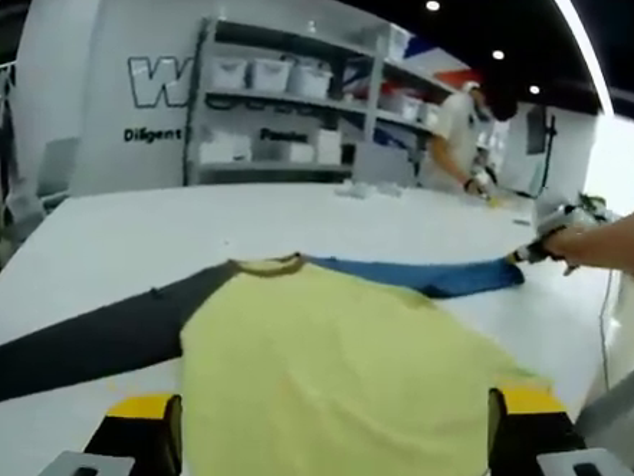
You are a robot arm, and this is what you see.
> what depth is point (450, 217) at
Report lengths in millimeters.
1011 millimeters
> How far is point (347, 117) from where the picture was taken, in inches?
124.2 inches
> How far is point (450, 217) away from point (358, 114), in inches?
91.8 inches
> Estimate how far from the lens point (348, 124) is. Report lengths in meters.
3.203 meters
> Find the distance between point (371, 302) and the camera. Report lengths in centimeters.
40.9 centimeters
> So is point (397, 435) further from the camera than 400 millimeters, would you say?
no
